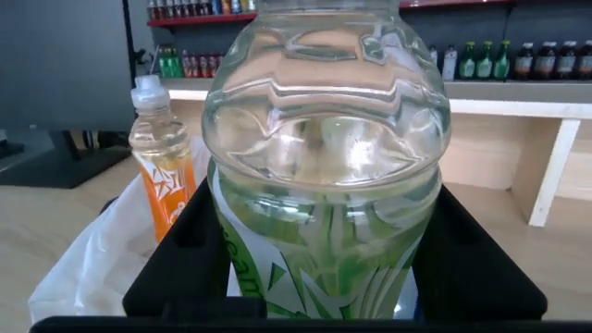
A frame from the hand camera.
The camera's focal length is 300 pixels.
> If I'm looking through this camera, how far away is the spot at pixel <87, 266>? Answer in millimeters.
351 mm
> What is the distance between the camera and the spot at pixel <146, 131>? Answer in millimeters.
349 mm
> How far is the spot at pixel <489, 197> from where the picture was taken? Answer in millimeters.
524 mm
